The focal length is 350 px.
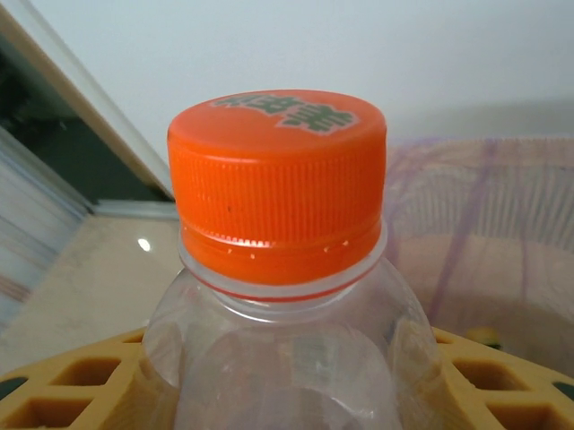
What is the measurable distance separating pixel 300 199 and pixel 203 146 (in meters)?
0.020

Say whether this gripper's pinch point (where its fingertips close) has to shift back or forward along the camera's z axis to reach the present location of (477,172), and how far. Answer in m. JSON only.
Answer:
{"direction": "forward", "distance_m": 0.144}

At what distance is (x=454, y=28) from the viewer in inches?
14.88

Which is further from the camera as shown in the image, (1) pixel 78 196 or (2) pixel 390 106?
(1) pixel 78 196

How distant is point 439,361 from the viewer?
70 mm

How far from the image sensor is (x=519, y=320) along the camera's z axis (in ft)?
1.171

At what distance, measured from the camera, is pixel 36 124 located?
3.567m

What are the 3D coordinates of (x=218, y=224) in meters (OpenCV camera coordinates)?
(-0.013, 0.002, 0.069)

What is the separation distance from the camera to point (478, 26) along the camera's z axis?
1.210 feet

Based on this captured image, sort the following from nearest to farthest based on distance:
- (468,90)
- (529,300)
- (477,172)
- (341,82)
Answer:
(477,172) < (529,300) < (468,90) < (341,82)

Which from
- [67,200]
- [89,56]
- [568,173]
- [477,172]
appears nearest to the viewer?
[568,173]

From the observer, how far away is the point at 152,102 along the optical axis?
64.5 cm

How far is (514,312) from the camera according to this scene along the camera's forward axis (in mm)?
353

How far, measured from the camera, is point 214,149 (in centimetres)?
6.4

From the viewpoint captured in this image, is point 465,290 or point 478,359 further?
point 465,290

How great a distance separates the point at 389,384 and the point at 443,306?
1.211 ft

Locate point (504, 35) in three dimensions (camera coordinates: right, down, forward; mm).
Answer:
(231, -187, 368)

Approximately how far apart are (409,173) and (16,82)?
13.377ft

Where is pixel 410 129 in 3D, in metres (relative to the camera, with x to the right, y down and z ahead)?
(0.180, -0.120, 0.507)

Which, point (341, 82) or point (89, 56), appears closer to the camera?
point (341, 82)

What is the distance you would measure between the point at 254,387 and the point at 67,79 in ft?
2.526

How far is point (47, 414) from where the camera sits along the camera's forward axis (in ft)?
0.198

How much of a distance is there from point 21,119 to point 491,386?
4.405 meters

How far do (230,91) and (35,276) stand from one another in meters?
0.700

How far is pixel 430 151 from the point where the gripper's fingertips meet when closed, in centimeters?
19.1

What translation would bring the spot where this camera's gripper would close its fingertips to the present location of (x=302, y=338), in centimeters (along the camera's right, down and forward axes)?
(0.3, -0.7, -1.9)

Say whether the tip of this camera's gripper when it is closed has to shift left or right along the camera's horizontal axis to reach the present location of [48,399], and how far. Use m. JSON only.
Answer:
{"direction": "left", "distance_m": 0.040}
